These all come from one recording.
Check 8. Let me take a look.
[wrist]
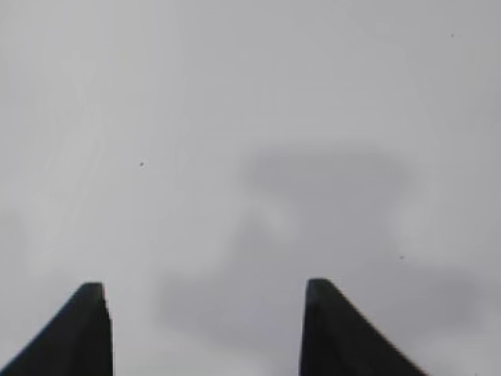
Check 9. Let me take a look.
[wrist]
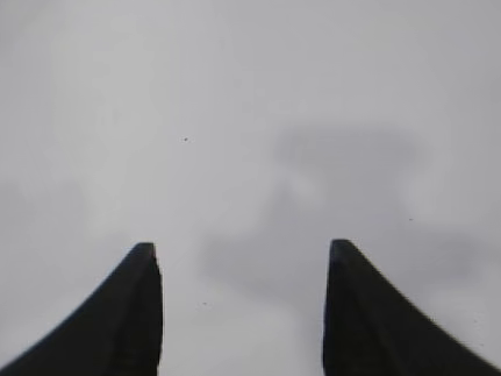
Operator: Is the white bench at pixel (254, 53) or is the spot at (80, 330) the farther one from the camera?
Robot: white bench at pixel (254, 53)
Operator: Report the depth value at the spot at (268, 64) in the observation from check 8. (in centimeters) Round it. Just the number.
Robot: 47
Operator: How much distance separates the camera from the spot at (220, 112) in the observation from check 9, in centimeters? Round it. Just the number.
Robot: 43
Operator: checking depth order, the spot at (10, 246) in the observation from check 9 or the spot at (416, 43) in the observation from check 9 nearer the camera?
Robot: spot at (10, 246) in the observation from check 9
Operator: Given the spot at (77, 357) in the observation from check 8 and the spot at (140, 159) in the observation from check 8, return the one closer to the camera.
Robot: spot at (77, 357) in the observation from check 8
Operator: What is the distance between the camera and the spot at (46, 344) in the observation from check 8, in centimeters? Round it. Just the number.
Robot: 9
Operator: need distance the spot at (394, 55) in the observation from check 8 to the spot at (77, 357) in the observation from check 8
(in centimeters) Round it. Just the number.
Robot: 42
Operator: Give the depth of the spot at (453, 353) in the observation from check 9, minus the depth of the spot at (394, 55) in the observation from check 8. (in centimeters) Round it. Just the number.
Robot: -40
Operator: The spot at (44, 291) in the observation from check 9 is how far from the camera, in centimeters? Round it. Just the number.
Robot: 35
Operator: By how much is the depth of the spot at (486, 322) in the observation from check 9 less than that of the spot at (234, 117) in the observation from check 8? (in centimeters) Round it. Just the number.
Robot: 10
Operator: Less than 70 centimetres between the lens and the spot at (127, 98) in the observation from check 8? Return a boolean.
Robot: true
